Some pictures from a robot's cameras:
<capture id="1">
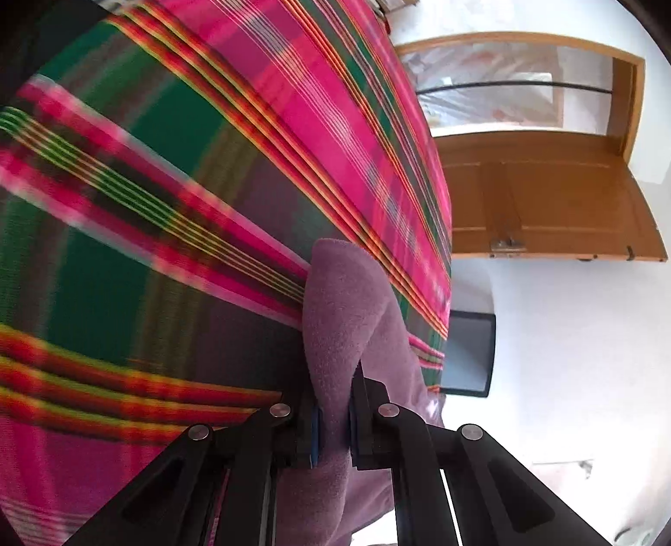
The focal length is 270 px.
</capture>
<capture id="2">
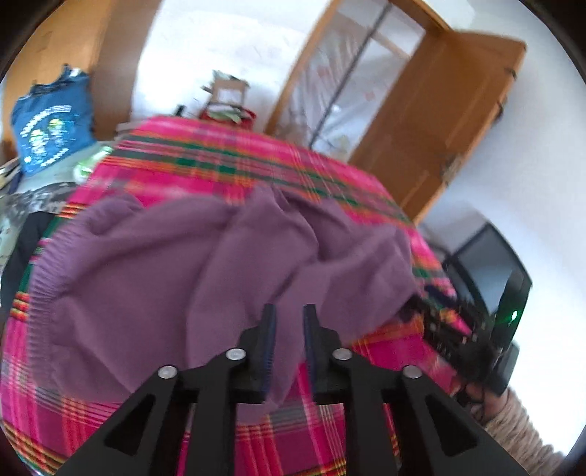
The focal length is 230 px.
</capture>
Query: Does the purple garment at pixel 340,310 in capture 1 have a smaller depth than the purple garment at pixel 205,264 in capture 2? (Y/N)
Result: Y.
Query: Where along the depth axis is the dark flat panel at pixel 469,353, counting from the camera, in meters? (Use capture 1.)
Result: 1.164 m.
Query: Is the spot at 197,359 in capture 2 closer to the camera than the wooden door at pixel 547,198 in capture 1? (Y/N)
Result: Y.
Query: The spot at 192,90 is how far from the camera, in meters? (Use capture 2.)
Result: 1.005 m.
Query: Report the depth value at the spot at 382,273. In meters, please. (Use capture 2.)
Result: 0.259 m.
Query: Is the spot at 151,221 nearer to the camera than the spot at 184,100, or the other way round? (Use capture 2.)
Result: The spot at 151,221.
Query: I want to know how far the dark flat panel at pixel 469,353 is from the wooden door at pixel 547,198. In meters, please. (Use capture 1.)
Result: 0.932 m.
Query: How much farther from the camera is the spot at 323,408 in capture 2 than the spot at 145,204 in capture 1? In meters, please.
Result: 0.097 m.
